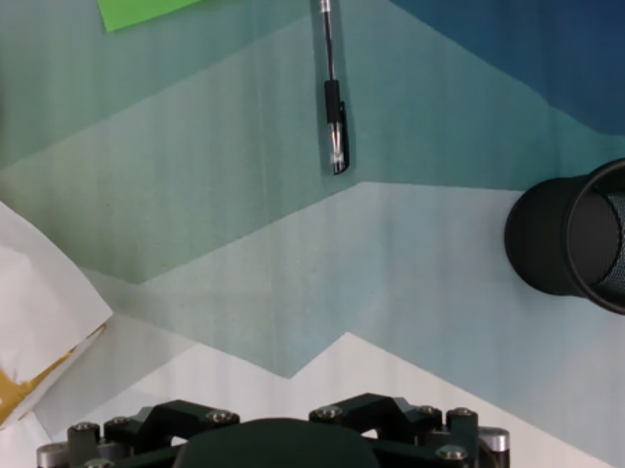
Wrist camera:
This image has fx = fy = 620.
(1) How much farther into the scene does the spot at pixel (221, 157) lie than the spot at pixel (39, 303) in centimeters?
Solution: 6.2
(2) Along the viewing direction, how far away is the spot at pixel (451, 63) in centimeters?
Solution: 45.1
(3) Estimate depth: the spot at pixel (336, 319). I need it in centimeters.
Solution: 44.7
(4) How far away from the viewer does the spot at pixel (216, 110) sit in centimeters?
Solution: 44.0
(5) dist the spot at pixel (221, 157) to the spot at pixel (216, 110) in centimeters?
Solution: 3.3
